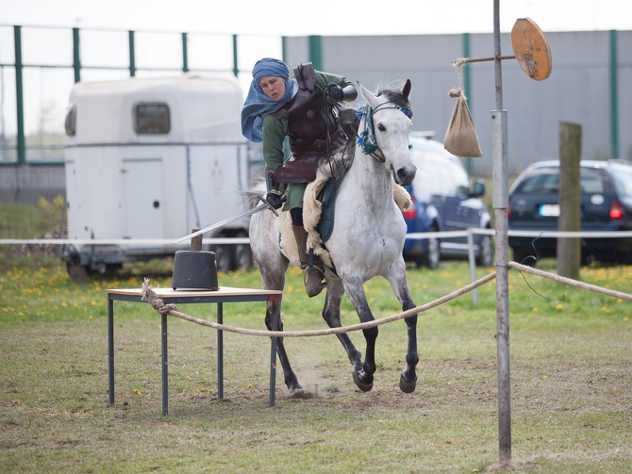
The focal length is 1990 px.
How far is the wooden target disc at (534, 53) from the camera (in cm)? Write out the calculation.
Edge pixels: (522, 18), (541, 80)
True size ≈ 37.1 cm
Apparent size = sqrt((541 - 522)^2 + (80 - 18)^2) = 65 px
Depth = focal length * true size / apparent size = 1990 * 37.1 / 65 = 1135.8 cm
